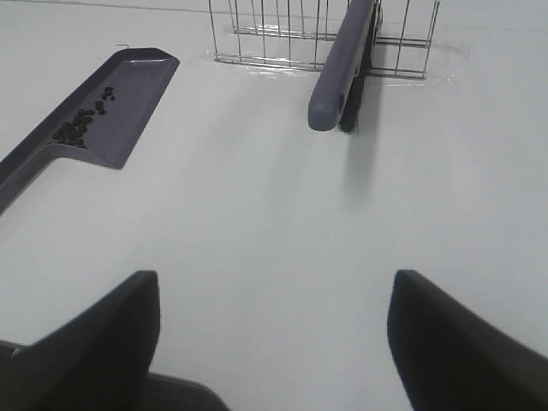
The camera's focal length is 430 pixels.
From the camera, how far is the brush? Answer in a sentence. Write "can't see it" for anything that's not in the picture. It's 14.9 inches away.
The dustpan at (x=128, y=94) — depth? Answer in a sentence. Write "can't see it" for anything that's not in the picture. That's 22.7 inches.
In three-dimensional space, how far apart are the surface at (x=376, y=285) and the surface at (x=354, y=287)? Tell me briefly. Just about 0.8 inches.
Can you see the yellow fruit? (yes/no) no
